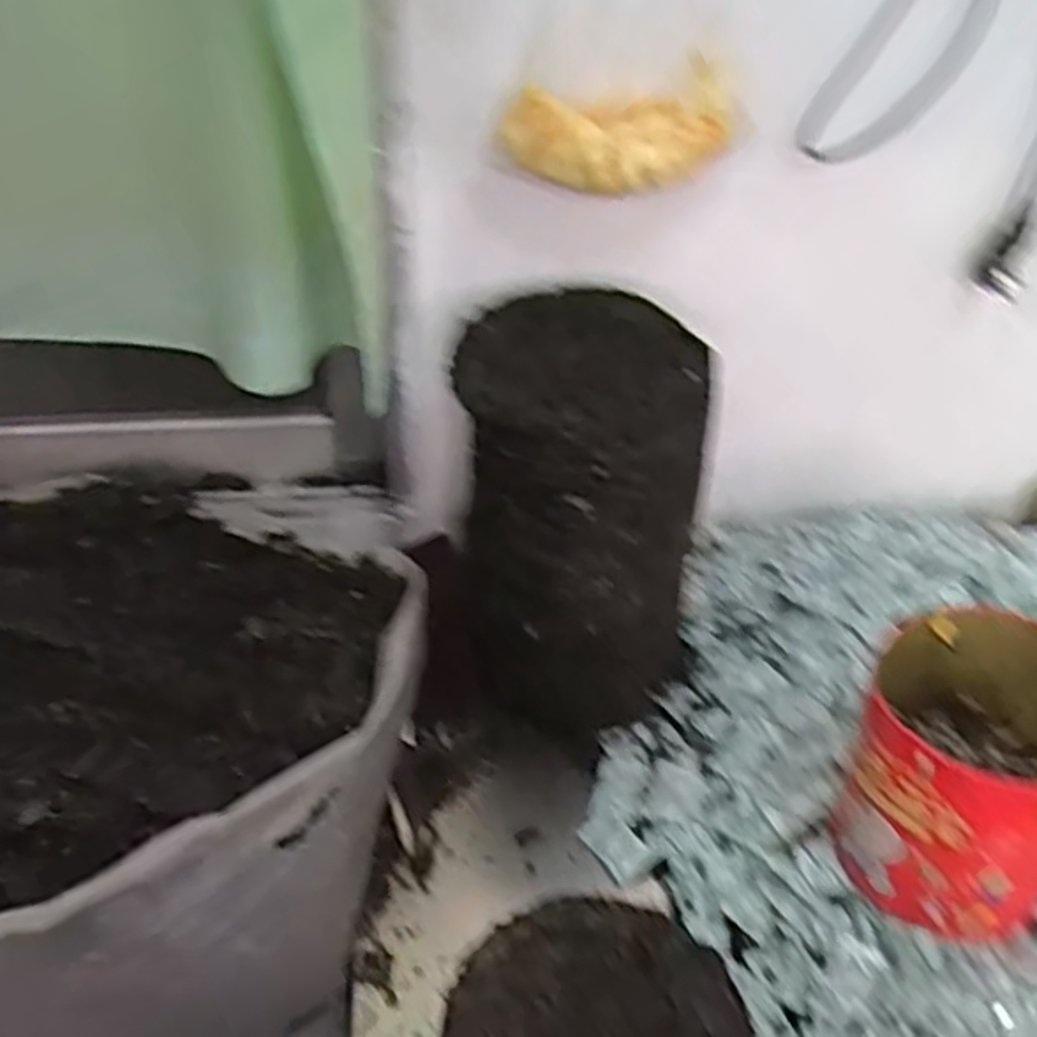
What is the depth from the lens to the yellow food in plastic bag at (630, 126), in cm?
78.0
